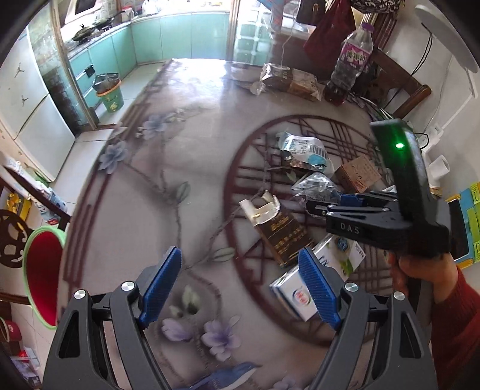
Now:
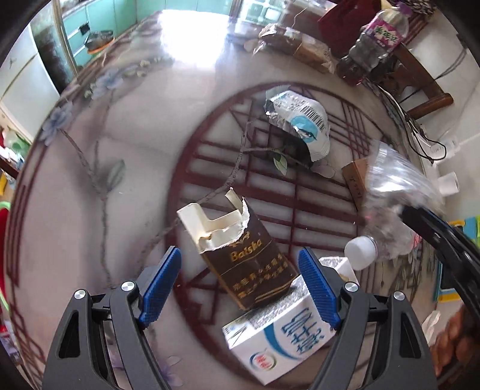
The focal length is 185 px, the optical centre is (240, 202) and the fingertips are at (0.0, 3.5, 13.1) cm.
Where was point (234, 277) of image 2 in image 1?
[275, 240]
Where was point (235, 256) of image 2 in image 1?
[275, 226]
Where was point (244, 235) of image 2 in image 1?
[278, 213]
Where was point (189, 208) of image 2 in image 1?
[244, 203]
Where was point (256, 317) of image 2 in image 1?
[291, 269]
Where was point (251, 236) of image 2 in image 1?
[282, 214]
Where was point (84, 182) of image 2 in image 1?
[156, 198]
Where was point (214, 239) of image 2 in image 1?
[261, 218]
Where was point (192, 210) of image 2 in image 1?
[246, 203]
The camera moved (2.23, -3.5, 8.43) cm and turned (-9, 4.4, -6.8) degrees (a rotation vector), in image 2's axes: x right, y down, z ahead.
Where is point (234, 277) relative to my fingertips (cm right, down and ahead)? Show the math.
Match in image 1: (275, 240)
Lens distortion: small
Corrected for the turn = (275, 240) rotated by (9, -4.4, 6.8) degrees = (257, 213)
Disparity in y = 213 - 277 = -64 px
Pixels from centre = 213 - 202 = 11 px
Depth = (focal length * move down - pixels from centre * move ahead) / disparity = (185 * (-3.5) - 11 * 8.43) / (-64) = (-647.5 - 92.73) / (-64) = -740.23 / (-64) = 11.6 cm
Right of the camera ~ -0.4 cm
Down from the camera ~ 5.0 cm
From the fingertips = (right, down, depth) - fingertips = (-0.4, 5.0, 11.6) - (0.0, 3.5, 13.1) = (-0.4, 1.5, -1.5) cm
Is that point where the fingertips would close? maybe
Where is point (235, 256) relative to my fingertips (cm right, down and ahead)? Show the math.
Match in image 1: (275, 226)
Lens distortion: small
Corrected for the turn = (275, 226) rotated by (9, -4.4, 6.8) degrees = (259, 200)
Disparity in y = 200 - 256 = -56 px
Pixels from centre = 200 - 202 = -2 px
Depth = (focal length * move down - pixels from centre * move ahead) / disparity = (185 * (-3.5) - (-2) * 8.43) / (-56) = (-647.5 - (-16.86)) / (-56) = -630.64 / (-56) = 11.3 cm
Right of the camera = (x - centre x) * depth / focal length = (235 - 240) * 11.3 / 185 = -0.3 cm
Down from the camera = (y - centre y) * depth / focal length = (256 - 202) * 11.3 / 185 = 3.3 cm
From the fingertips = (right, down, depth) - fingertips = (-0.3, 3.3, 11.3) - (0.0, 3.5, 13.1) = (-0.3, -0.2, -1.8) cm
Is that point where the fingertips would close? yes
